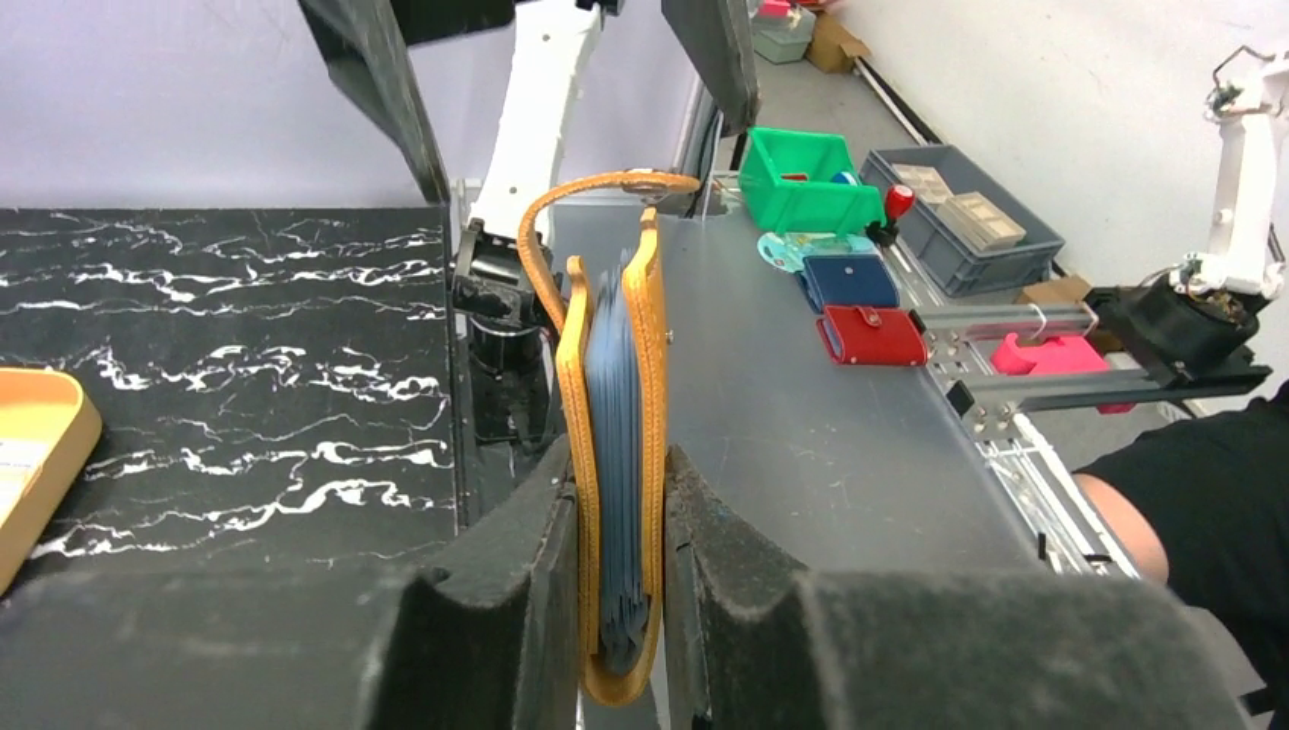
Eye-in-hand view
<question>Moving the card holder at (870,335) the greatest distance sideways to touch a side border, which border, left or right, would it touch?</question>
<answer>Left</answer>
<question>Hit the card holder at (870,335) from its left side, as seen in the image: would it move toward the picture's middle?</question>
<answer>No</answer>
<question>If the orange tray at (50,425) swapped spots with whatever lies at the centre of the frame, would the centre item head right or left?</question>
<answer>Left</answer>
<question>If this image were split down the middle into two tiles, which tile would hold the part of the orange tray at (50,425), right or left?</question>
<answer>Left</answer>
